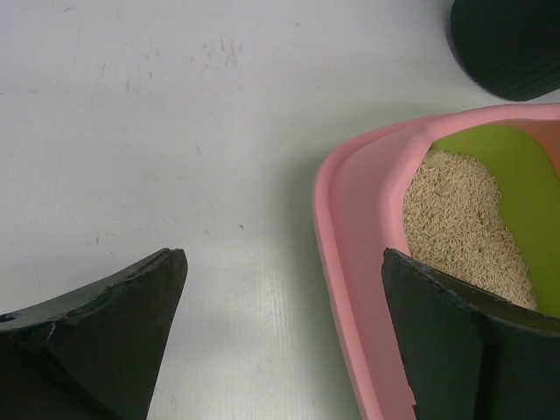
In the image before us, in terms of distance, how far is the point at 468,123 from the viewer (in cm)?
25.2

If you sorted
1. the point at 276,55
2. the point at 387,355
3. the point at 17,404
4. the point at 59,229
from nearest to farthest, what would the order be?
1. the point at 17,404
2. the point at 387,355
3. the point at 59,229
4. the point at 276,55

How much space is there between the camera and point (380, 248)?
0.226m

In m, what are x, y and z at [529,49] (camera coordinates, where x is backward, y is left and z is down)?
(-0.392, -0.288, -0.189)

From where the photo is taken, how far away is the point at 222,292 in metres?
0.323

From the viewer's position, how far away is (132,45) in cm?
35.4

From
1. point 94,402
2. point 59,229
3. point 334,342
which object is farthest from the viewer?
point 334,342

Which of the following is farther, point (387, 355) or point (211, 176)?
point (211, 176)

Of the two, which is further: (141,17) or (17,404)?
(141,17)

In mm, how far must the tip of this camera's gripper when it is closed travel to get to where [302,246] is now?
202

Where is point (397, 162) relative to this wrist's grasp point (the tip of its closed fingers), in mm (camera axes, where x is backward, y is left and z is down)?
(-71, -76, -51)

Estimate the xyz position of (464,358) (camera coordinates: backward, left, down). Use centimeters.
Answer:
(-8.1, -4.4, 3.4)

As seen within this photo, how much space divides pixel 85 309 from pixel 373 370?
0.223 meters

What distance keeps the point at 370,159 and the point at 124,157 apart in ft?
0.755

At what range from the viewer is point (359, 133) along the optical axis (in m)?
0.394

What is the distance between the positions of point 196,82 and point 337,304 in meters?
0.265

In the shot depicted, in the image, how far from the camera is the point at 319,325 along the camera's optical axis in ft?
1.104

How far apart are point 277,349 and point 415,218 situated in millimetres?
197

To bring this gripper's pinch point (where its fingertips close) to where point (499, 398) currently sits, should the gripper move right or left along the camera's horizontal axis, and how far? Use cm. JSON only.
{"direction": "right", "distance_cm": 4.4}

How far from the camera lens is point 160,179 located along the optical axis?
332 mm

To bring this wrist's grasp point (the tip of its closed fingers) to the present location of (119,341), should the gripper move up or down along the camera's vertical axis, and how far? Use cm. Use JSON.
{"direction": "down", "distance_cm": 1.7}

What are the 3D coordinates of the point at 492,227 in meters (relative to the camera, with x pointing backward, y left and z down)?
(-0.394, -0.246, 0.017)

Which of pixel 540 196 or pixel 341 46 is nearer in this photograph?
pixel 540 196

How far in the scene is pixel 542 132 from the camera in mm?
327

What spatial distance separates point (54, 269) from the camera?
29.5 cm

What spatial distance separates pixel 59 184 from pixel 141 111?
0.103 meters
